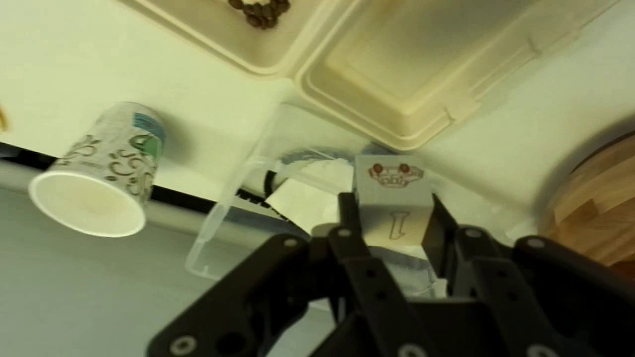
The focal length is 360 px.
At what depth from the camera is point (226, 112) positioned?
0.37 meters

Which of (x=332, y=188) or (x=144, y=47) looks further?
(x=332, y=188)

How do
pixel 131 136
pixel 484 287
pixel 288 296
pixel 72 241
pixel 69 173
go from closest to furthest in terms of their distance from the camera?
1. pixel 484 287
2. pixel 288 296
3. pixel 69 173
4. pixel 131 136
5. pixel 72 241

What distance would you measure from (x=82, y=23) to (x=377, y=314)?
35.3 centimetres

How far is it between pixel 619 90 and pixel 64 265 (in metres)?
0.62

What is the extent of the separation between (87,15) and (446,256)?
0.34m

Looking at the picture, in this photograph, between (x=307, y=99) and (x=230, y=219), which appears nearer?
(x=307, y=99)

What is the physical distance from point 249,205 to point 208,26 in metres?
0.25

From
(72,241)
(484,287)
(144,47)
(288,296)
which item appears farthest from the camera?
(72,241)

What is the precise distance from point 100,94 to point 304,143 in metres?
0.21

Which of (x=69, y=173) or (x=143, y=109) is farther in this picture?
(x=143, y=109)

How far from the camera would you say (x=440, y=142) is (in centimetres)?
38.8

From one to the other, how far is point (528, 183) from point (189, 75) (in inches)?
15.56

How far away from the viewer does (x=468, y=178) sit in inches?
16.93

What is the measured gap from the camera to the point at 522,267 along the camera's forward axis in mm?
117

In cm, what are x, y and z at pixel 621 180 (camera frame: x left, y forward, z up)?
(-27.7, 33.4, -0.1)

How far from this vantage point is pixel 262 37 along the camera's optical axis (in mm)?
301

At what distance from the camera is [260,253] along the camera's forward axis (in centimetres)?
11.3

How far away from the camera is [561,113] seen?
0.36 metres

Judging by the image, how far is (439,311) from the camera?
92 mm

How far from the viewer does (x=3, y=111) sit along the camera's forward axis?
0.39 m

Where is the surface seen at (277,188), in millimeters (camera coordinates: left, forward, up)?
(52, 446, -10)

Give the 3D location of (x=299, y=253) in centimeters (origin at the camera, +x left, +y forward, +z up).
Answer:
(0.6, 11.4, -2.3)
